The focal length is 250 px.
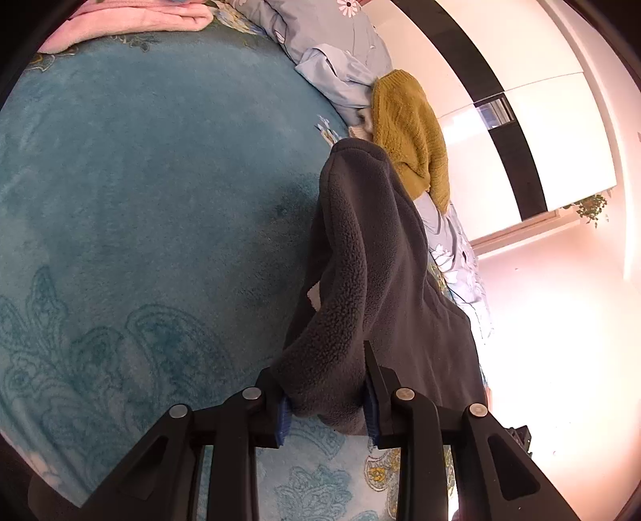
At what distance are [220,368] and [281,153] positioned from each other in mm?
228

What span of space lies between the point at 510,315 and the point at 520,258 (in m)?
0.97

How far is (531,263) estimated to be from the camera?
8.287ft

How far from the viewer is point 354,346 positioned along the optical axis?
0.09 meters

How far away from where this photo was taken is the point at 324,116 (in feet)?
1.27

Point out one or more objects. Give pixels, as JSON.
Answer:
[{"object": "grey fleece", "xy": [372, 261]}]

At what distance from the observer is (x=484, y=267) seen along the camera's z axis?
3.07 meters

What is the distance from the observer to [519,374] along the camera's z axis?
6.189ft

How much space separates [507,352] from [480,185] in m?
1.88

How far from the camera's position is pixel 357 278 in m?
0.10

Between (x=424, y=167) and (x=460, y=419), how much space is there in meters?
0.60

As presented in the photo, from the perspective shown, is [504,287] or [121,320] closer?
[121,320]

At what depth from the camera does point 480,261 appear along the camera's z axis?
10.443ft

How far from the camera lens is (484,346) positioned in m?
0.73

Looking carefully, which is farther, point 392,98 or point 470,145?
point 470,145

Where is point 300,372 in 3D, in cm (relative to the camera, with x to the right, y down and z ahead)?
(-0.8, 3.2, 8.3)

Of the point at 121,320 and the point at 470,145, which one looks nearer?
the point at 121,320

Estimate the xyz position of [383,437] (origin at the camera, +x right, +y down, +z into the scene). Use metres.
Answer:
(0.018, 0.048, 0.064)
